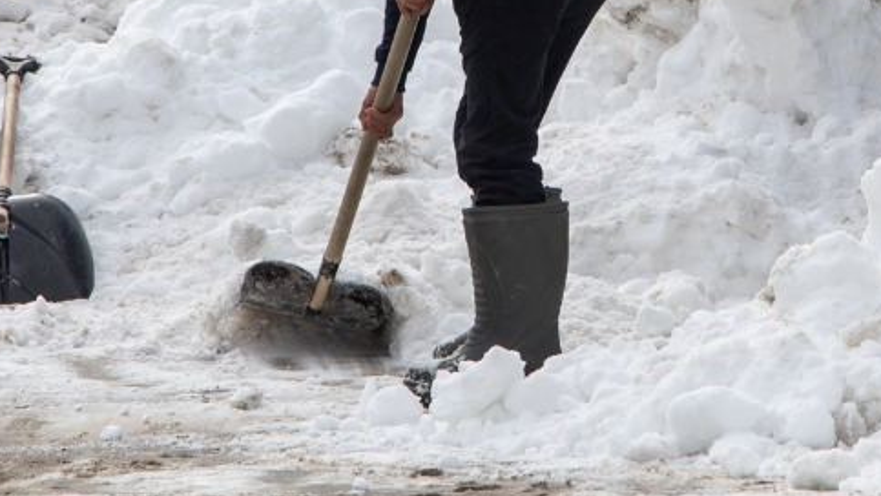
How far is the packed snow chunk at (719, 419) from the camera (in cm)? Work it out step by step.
Opposite edges: (668, 434), (771, 410)
Real size ≈ 19.0 cm
Size in the image = sqrt((771 - 668)^2 + (434 - 410)^2) = 106 px
Focal length ≈ 6440 px
Depth = focal length * real size / size in the image = 6440 * 19.0 / 106 = 1154.3 cm
